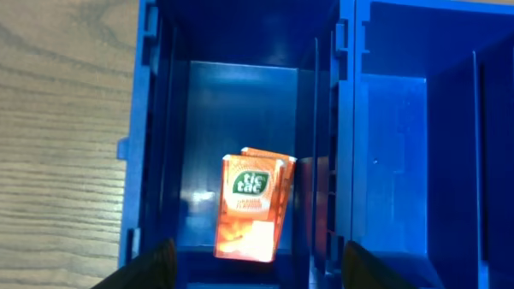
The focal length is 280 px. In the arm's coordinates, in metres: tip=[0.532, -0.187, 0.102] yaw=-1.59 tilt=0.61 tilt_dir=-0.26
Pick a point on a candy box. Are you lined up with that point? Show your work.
Candy box: pixel (252, 205)
Spot straight below the gripper: (243, 231)
Offset right in the picture ~ 0.005 m
Offset up in the picture ~ 0.014 m
Picture right, in the arm's axes = (cos(yaw), sin(yaw)) = (cos(-1.59), sin(-1.59)) = (-0.019, -1.000)
Picture up, in the arm's axes = (-sin(yaw), cos(yaw)) = (1.000, -0.019)
Move = offset right * picture right + offset up * picture up = 0.005 * (-0.019, -1.000) + 0.014 * (1.000, -0.019) = (0.014, -0.005) m
Target = tip + move = (0.532, -0.187) + (0.014, -0.005) = (0.546, -0.192) m
Length of the move = sqrt(0.014**2 + (-0.005)**2) = 0.015 m
Lined up (within 0.02 m)? 0.015 < 0.02, so yes
